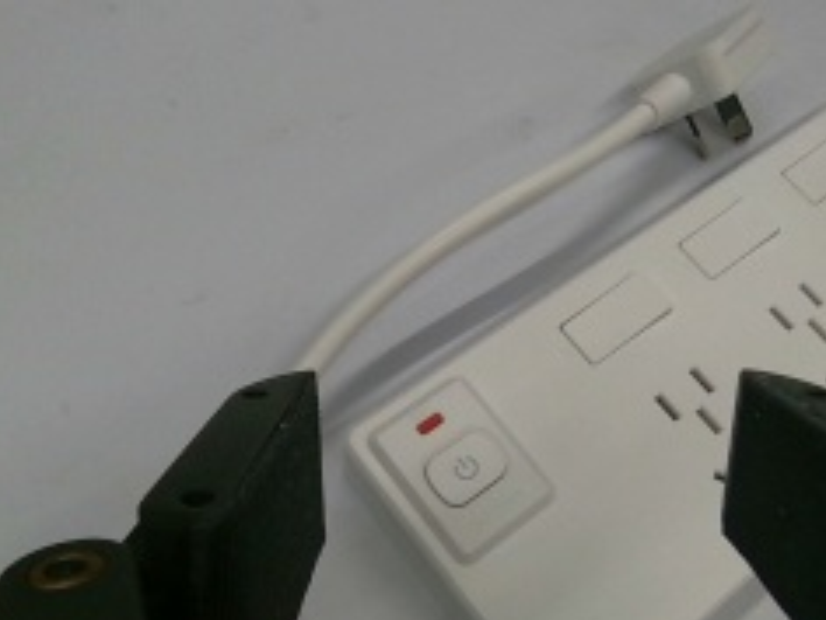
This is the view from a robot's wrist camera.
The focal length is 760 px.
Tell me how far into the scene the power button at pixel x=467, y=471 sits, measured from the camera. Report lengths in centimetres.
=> 17.7
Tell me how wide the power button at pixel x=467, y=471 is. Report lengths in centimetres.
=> 1.8
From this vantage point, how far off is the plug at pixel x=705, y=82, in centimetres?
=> 22.4
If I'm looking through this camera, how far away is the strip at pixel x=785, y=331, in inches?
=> 7.9
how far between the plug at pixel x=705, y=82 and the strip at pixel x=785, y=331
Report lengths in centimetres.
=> 8.1
